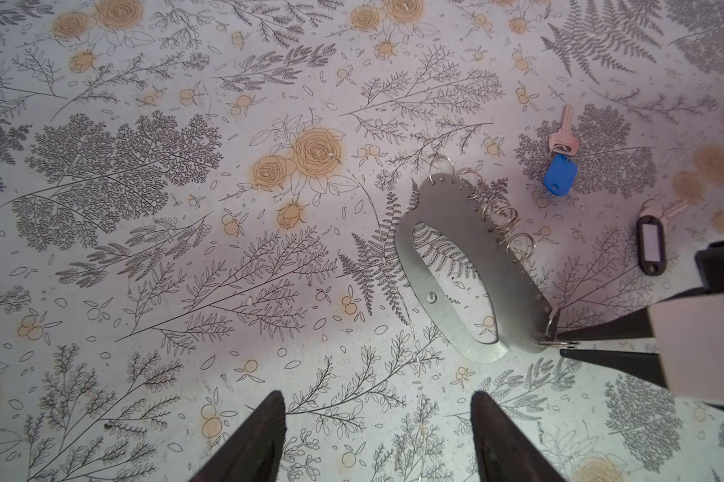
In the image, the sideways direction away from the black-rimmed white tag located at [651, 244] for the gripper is left.
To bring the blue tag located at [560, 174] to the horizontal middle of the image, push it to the left.
